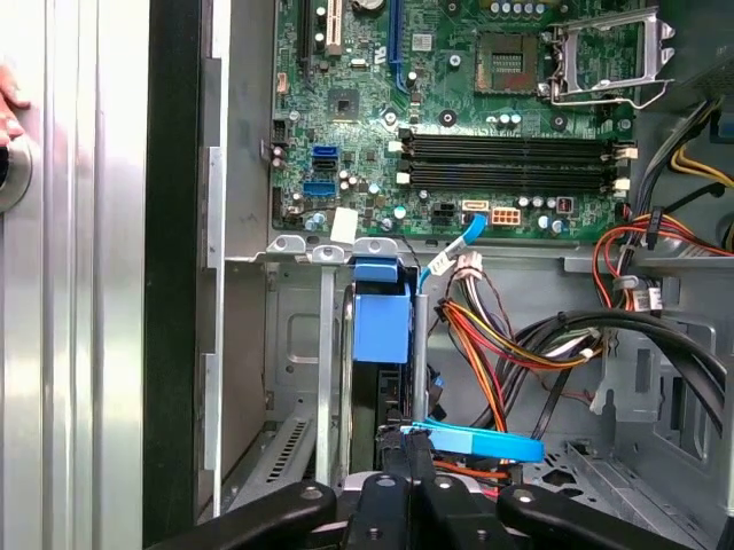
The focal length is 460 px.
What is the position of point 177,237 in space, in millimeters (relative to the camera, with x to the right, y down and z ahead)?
(-68, -15, 162)

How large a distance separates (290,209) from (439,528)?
9.92 inches

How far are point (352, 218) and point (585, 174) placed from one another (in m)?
0.16

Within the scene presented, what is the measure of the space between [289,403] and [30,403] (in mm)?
204

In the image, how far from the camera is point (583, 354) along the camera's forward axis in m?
0.27

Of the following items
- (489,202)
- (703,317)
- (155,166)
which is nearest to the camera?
(155,166)

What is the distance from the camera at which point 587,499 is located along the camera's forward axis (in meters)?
0.26

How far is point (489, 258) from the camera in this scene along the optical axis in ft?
1.06

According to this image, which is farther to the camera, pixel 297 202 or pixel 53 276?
pixel 53 276

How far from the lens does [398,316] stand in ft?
0.58

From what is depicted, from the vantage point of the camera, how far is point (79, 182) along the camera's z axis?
0.34 metres

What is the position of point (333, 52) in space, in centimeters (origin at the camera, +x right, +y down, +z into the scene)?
(-2.3, -15.5, 30.6)

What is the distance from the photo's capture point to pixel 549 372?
1.060ft

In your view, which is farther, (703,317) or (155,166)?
(703,317)

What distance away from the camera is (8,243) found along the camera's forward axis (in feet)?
1.12

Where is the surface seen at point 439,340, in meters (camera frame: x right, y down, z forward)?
(0.053, 0.044, 0.330)

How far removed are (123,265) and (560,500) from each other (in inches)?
13.25

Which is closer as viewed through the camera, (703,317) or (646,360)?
(703,317)

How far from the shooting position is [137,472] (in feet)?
1.14

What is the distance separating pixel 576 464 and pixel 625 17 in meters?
0.29

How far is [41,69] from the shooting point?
33.6 cm

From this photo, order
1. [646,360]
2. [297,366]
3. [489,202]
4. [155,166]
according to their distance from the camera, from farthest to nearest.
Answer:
[297,366]
[489,202]
[646,360]
[155,166]

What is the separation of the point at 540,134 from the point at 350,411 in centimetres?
23.3
